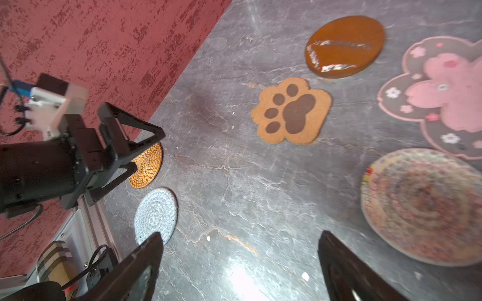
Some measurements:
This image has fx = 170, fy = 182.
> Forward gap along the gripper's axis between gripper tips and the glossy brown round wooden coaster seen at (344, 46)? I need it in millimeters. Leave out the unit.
240
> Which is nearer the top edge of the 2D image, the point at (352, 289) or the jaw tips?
the jaw tips
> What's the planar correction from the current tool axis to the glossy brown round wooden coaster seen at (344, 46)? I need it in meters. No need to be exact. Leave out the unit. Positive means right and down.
0.17, -0.10
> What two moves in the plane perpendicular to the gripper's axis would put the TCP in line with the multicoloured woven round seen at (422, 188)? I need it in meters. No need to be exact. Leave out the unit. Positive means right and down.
0.19, 0.03
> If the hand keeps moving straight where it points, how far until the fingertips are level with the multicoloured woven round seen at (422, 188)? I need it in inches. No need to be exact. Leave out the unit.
3
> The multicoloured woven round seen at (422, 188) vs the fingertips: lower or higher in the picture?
higher
